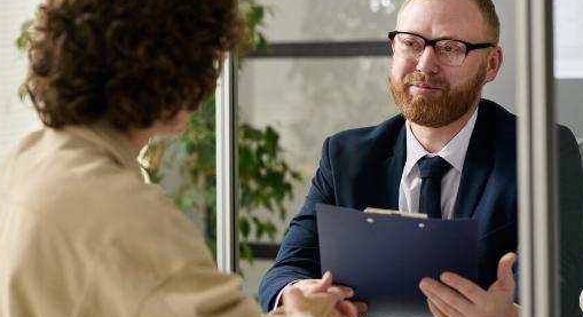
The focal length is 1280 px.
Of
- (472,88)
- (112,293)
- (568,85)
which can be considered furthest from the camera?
(472,88)

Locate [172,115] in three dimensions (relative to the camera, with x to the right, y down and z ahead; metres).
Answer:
(-0.16, -0.06, 1.68)

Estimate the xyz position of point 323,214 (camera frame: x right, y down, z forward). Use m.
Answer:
(0.06, 0.10, 2.22)

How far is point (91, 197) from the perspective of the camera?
1501 millimetres

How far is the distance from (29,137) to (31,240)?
194 millimetres

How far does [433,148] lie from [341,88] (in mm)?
3028

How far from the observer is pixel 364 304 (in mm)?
2287

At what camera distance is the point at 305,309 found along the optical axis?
197cm

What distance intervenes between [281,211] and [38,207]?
4190 mm

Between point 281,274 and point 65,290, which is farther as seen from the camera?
point 281,274

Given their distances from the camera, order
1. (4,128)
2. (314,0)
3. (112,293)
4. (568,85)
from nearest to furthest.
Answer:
(112,293), (568,85), (4,128), (314,0)

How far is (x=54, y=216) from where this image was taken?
150 centimetres

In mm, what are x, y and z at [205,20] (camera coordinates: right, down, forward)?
(-113, -182, 1672)

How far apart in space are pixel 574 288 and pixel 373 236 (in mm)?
395

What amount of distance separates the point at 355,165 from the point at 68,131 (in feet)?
4.13

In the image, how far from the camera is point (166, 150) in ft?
19.3

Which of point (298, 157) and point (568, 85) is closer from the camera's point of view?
point (568, 85)

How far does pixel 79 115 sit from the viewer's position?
1606mm

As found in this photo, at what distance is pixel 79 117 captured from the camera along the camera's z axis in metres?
1.61

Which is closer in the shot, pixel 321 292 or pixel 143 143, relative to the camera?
pixel 143 143

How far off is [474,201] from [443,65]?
329mm

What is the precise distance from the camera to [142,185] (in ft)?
5.09

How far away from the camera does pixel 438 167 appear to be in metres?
2.70
